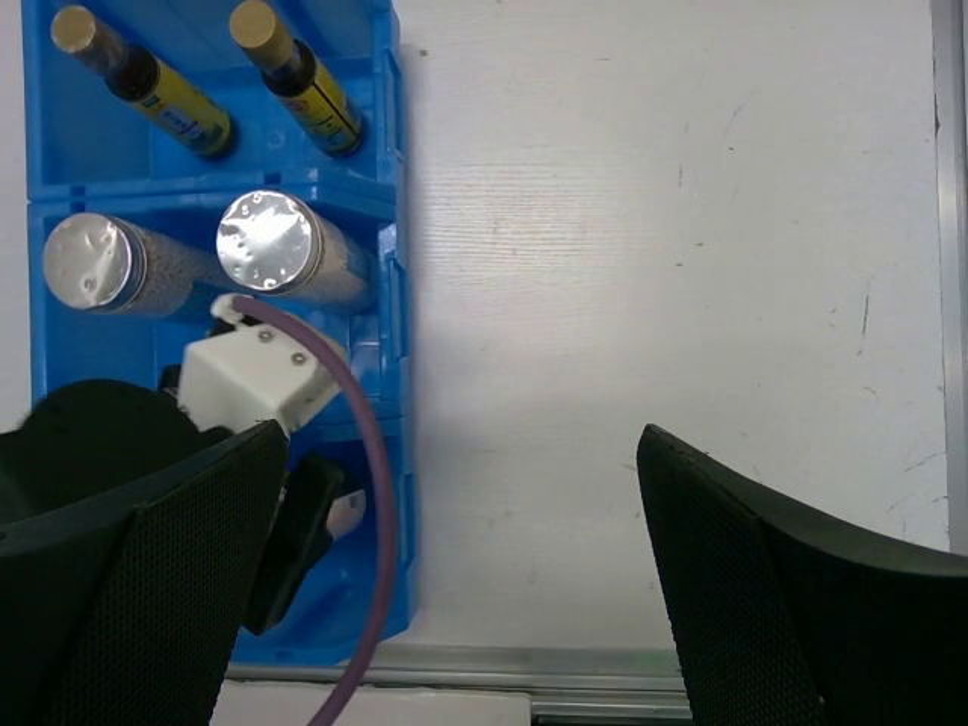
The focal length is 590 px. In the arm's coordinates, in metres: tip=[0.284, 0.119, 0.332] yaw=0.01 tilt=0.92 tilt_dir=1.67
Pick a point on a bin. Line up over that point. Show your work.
Bin: at (386, 182)
Where the gripper would land: (524, 405)
Gap right in the picture ≈ -0.096 m
Gap up in the picture ≈ 0.160 m
Picture right, in the arm's axes = (cos(yaw), sin(yaw)) = (cos(0.01), sin(0.01)) = (1.000, 0.010)
Picture up, in the arm's axes = (-sin(yaw), cos(yaw)) = (-0.010, 1.000)
Move = gap right × picture right + gap up × picture up = -0.096 × (1.000, 0.010) + 0.160 × (-0.010, 1.000) = (-0.098, 0.159) m
Goal = tip + move = (0.284, 0.119) + (-0.098, 0.159) = (0.186, 0.278) m
Distance to move = √((-0.098)² + 0.159²) = 0.187 m
Already lined up (within 0.02 m)? 0.187 ≥ 0.02, so no
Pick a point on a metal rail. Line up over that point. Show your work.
Metal rail: at (605, 666)
Where the gripper would land: (524, 405)
Gap right in the picture ≈ 0.065 m
Gap up in the picture ≈ -0.205 m
Picture right, in the arm's axes = (cos(yaw), sin(yaw)) = (cos(0.01), sin(0.01)) = (1.000, 0.010)
Picture up, in the arm's axes = (-sin(yaw), cos(yaw)) = (-0.010, 1.000)
Move = gap right × picture right + gap up × picture up = 0.065 × (1.000, 0.010) + (-0.205) × (-0.010, 1.000) = (0.067, -0.204) m
Goal = tip + move = (0.284, 0.119) + (0.067, -0.204) = (0.351, -0.085) m
Distance to move = √(0.067² + (-0.204)²) = 0.215 m
Already lined up (within 0.02 m)? 0.215 ≥ 0.02, so no
